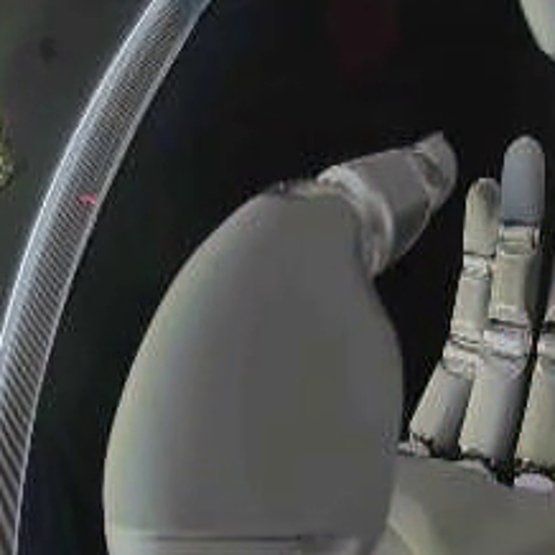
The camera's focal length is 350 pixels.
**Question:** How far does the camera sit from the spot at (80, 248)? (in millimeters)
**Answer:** 1301

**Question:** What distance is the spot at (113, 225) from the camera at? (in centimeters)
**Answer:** 127.8

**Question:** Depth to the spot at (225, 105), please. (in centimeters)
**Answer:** 112.7

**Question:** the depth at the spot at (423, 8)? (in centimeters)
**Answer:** 80.3

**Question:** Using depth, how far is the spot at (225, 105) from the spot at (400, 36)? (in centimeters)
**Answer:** 60.3

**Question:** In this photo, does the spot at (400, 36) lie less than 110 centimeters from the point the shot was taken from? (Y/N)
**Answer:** Y

